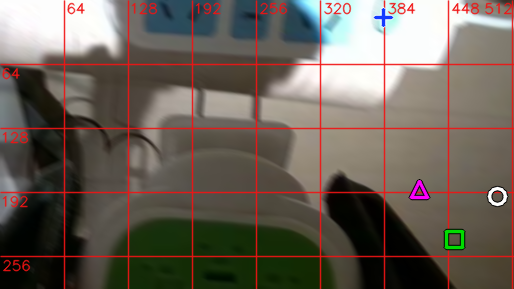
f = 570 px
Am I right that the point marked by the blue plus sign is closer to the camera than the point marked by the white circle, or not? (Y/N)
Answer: Y
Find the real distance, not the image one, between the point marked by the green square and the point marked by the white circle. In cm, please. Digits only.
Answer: 13
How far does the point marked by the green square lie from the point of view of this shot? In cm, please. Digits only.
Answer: 133
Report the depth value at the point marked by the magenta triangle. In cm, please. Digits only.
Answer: 128
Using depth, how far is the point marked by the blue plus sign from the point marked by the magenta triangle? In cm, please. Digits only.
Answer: 103
